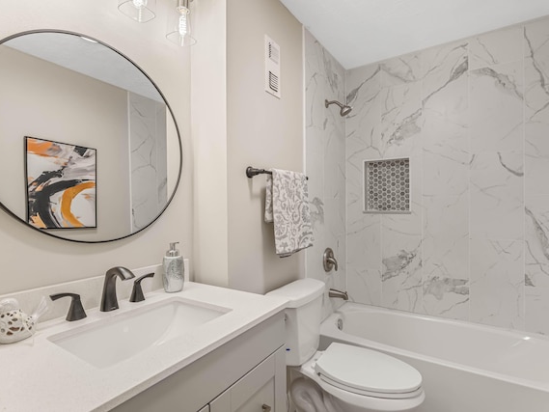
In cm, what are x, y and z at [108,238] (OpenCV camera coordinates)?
(-63, 13, 113)

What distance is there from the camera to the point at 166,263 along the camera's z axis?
4.11 ft

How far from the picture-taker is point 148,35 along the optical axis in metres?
1.29

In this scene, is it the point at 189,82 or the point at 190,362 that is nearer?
the point at 190,362

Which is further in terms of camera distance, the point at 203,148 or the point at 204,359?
the point at 203,148

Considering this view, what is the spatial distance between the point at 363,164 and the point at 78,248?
2.17 metres

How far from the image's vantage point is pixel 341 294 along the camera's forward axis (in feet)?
7.31

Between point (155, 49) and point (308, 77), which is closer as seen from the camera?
point (155, 49)

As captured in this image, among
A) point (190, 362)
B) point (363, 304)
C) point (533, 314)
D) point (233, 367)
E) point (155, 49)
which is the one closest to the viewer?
point (190, 362)

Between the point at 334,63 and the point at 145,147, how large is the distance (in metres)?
1.82

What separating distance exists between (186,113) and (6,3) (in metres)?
0.72

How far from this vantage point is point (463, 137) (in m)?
2.19

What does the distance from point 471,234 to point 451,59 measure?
1.31m

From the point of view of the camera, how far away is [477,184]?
84.7 inches

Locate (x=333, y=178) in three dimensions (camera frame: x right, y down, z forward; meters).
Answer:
(0.47, -0.22, 2.41)

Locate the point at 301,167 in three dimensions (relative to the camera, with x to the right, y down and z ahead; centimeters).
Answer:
(18, -26, 198)

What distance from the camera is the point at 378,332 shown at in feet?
7.84

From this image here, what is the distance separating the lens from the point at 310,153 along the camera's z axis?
2.08m

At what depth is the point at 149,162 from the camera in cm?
129

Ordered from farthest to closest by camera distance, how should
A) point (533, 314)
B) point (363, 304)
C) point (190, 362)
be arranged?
point (363, 304) > point (533, 314) > point (190, 362)

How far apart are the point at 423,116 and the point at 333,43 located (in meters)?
0.88

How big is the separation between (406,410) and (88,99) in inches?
70.0

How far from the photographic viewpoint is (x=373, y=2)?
1758mm
